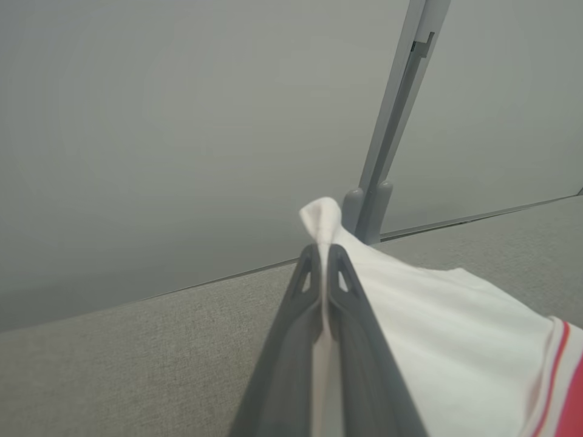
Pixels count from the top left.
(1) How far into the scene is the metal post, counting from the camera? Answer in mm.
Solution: 481 mm
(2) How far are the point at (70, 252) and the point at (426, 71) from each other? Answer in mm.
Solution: 590 mm
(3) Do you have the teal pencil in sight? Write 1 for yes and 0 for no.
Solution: 0
